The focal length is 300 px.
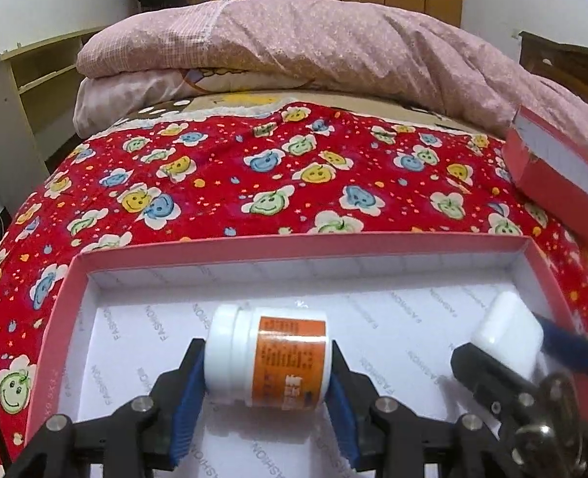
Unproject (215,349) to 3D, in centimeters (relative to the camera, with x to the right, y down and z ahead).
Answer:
(-2.5, 3.6, 8.9)

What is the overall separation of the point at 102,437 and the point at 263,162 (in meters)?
0.247

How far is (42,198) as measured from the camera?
0.245 meters

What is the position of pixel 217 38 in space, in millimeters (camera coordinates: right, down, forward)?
(-126, -375, 445)

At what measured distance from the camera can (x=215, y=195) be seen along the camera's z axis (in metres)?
0.232

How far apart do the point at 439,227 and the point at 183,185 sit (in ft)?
0.694

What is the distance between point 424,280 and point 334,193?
3.74 inches

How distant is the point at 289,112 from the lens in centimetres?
35.0

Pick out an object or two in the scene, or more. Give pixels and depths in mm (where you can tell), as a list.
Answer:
- shallow pink box [299,246]: 142 mm
- shelf [7,99]
- white pill bottle [266,360]: 89 mm
- folded pink quilt [299,45]: 471 mm
- red flower-print blanket [250,182]: 248 mm

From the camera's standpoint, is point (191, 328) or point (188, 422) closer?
point (188, 422)

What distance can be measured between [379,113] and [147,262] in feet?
1.488

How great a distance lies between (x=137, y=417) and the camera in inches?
2.32

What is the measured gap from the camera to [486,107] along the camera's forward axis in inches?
18.46

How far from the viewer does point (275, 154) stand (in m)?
0.274

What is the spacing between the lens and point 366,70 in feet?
1.594

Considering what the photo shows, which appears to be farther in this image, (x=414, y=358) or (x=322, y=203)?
(x=322, y=203)

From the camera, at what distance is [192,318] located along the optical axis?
0.140 m

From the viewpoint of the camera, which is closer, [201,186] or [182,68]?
[201,186]
